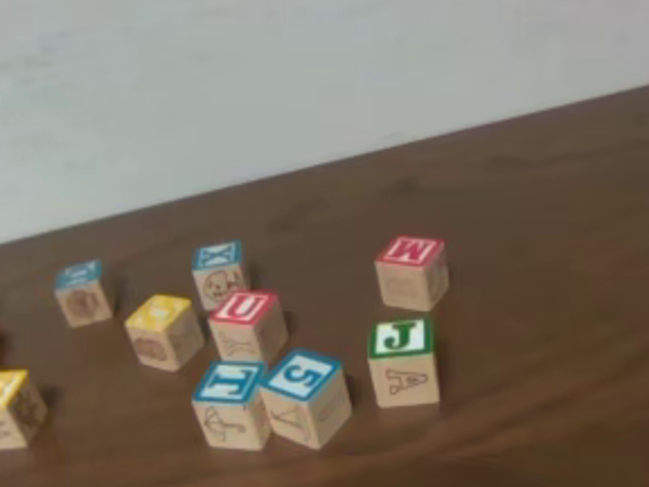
Question: What is the distance between the camera and the point at (x=246, y=402) (cm)? Leave out the unit.
Answer: 33.3

Question: Does the point at (x=395, y=50) fall at a range of less than 100 cm from the camera? (Y/N)
Answer: Y

Question: What's the depth to the point at (x=262, y=210) (cm)? Leave out the unit.
Answer: 57.2

Question: Check whether the distance from the camera to the point at (x=43, y=474) exceeds 70 cm. (Y/N)
Answer: N

Question: In the actual world, the point at (x=93, y=276) is how far from the point at (x=246, y=402) (cm)? Leave out the unit.
Answer: 18.8

Question: So how far is the point at (x=262, y=210) from the point at (x=499, y=323) (cm)? Leave out the unit.
Answer: 23.7

Question: what is distance between the point at (x=43, y=474) and the point at (x=629, y=66)
In cm, please. Leave out the unit.
Answer: 54.0

Question: Tell me the distance from the viewpoint to the point at (x=93, y=276). In cm, please. Leave out the unit.
Answer: 47.1

